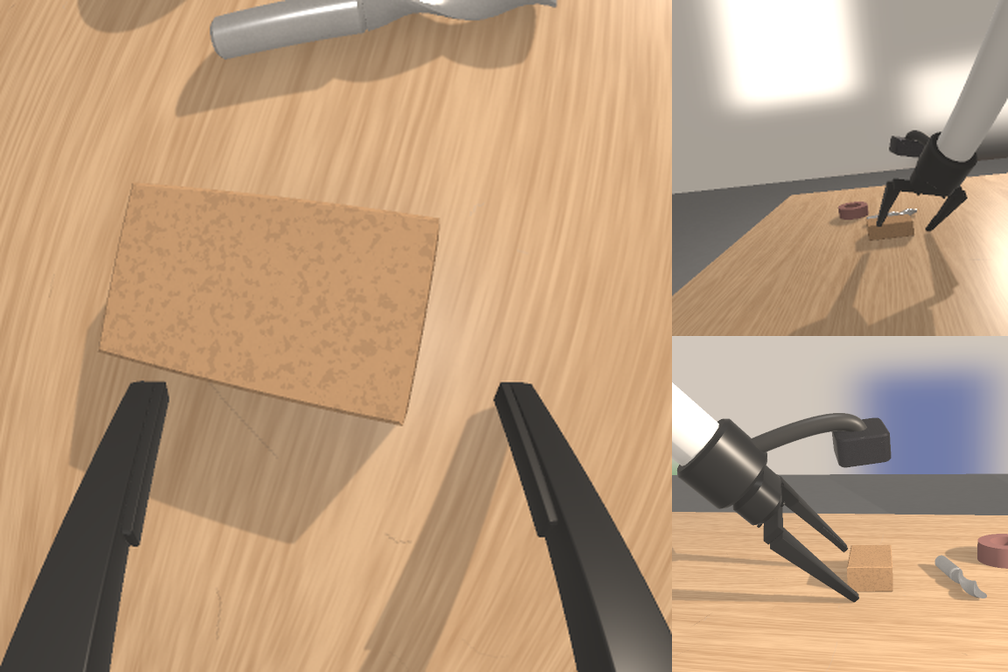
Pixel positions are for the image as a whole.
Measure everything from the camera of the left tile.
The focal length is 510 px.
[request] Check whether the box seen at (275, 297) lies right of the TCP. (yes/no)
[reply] no
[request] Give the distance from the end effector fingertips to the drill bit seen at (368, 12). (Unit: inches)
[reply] 3.6 inches in a straight line.
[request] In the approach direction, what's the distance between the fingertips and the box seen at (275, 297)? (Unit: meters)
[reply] Roughly 0.008 meters.
